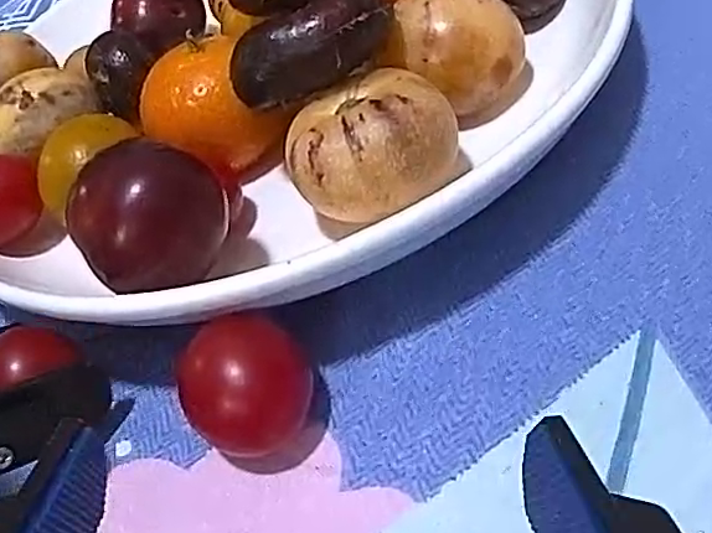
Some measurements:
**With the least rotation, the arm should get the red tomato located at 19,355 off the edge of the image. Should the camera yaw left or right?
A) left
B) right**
B)

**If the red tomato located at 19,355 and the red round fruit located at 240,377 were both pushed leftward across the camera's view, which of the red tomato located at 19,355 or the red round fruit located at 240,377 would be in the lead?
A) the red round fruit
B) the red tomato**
B)

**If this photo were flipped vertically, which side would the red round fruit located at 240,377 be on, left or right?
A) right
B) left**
B)

